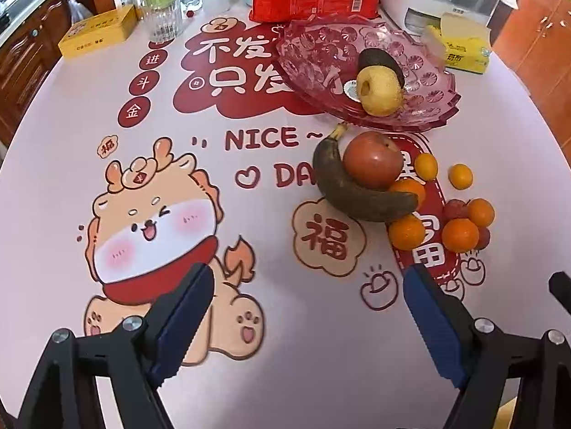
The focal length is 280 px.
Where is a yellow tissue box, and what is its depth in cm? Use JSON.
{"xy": [465, 38], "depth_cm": 46.3}
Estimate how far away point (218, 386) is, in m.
0.213
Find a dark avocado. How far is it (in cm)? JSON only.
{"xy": [371, 57], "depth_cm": 38.0}
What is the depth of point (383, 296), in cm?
27.3
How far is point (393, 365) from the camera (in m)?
0.238
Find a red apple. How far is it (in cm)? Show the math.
Position in the image: (374, 160)
Edge pixels: (352, 139), (394, 181)
Size in the image = √((394 - 352)² + (181 - 139)²) = 59 px
Actual size ≈ 6.5 cm
Depth = focal length · actual size / size in the image = 280 · 6.5 / 59 = 30.8 cm
